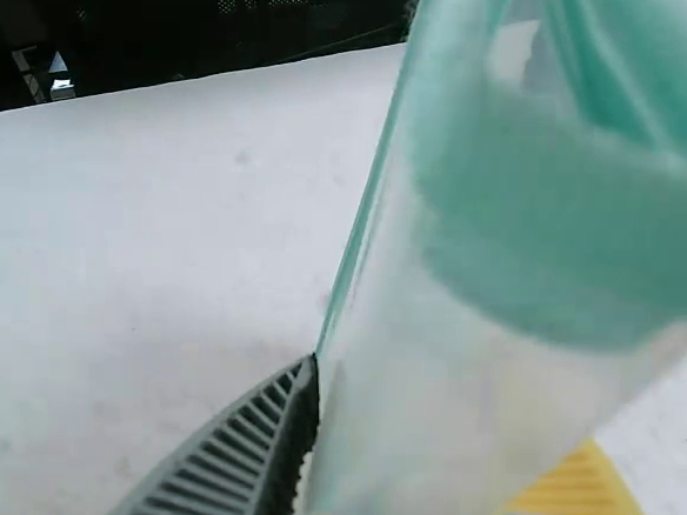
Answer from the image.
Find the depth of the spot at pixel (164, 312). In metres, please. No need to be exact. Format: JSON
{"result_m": 0.29}
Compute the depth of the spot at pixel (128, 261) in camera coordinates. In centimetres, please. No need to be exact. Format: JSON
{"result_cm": 31}
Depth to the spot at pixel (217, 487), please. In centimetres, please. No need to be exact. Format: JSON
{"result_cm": 9}
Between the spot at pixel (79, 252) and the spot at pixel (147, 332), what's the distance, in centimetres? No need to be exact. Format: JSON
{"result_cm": 8}
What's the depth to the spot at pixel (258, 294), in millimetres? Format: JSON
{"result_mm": 294}
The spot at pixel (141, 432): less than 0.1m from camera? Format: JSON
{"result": false}
